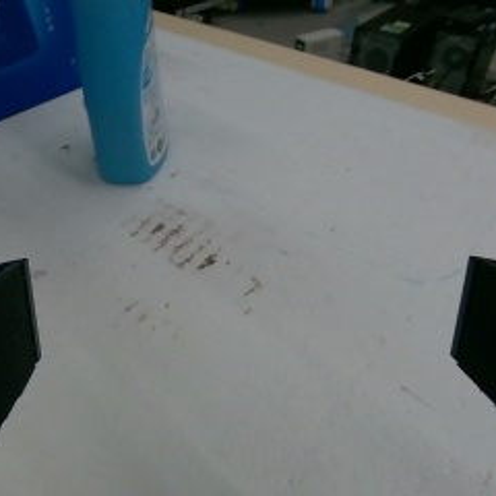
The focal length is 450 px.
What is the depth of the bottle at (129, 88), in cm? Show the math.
Physical size ~ 5.1 cm
Edge pixels: (84, 94), (160, 85)
Size in pixels = sqrt((160 - 84)**2 + (94 - 85)**2) = 77 px
Depth = focal length * physical size / size in pixels = 450 * 5.1 / 77 = 29.8 cm
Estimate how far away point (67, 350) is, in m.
0.23
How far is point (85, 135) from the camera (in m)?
0.39
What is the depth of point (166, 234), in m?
0.29
